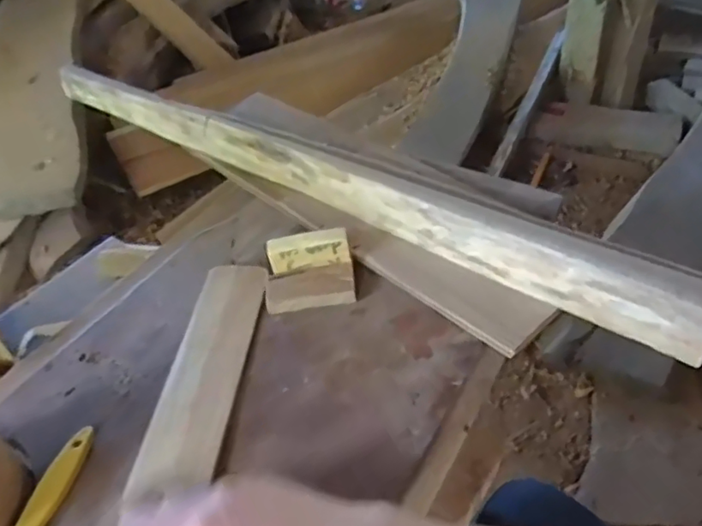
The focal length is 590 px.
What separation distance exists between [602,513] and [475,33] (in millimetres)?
1755

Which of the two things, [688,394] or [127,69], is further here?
[127,69]

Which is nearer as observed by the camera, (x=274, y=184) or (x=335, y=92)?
(x=274, y=184)

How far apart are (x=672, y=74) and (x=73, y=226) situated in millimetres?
2049

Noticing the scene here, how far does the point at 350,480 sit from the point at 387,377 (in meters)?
0.09

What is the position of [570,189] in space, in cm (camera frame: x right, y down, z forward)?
(66.6, -22.2, 175.2)

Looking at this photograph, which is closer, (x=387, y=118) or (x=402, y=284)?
(x=402, y=284)

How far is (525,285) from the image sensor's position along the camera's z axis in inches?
20.05

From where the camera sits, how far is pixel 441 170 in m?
0.67

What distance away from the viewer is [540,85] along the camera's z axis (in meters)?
1.95

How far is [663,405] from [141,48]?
6.661 feet

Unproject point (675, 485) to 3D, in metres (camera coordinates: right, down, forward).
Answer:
(0.615, 0.423, 1.082)

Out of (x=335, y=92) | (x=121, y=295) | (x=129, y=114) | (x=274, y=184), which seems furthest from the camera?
(x=335, y=92)

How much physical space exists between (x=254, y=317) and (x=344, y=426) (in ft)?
0.48

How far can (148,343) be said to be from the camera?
1.797ft

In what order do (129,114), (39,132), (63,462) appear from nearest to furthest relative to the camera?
(63,462), (129,114), (39,132)

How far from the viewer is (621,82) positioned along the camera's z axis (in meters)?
2.00

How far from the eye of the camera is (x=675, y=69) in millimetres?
2063

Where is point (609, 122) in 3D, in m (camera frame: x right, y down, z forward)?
(0.804, -0.440, 1.791)

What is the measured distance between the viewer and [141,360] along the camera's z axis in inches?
21.07

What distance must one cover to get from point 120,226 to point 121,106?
1.22m

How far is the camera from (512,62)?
6.684 ft

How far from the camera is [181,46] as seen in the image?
2234 mm
